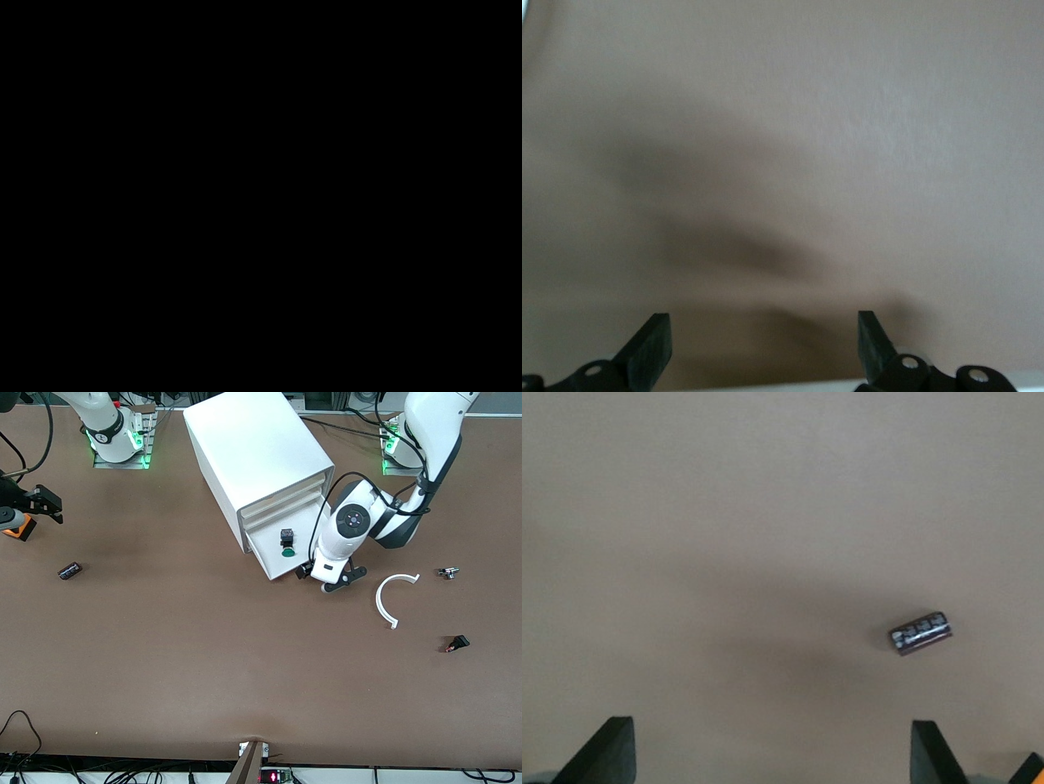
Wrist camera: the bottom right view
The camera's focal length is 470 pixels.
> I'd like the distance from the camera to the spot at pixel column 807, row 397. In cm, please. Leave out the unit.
48.8
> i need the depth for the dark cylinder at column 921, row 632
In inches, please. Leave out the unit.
19.7
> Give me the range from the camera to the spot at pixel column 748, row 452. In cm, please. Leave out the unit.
50.5
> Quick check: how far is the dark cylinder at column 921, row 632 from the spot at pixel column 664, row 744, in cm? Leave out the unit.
33.1
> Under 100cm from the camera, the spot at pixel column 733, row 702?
yes
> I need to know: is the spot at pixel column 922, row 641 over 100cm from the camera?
no
